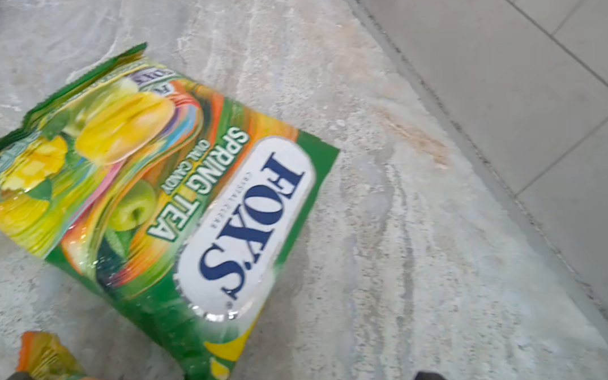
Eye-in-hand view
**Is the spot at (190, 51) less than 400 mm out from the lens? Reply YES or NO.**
YES

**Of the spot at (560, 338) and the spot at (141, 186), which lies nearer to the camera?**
spot at (141, 186)

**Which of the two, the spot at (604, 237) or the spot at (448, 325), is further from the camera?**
spot at (604, 237)

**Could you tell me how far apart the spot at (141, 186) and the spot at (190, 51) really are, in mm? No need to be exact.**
143

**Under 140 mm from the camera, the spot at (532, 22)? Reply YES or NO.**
NO

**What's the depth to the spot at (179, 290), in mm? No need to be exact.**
146

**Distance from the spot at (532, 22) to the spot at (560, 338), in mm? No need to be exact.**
170

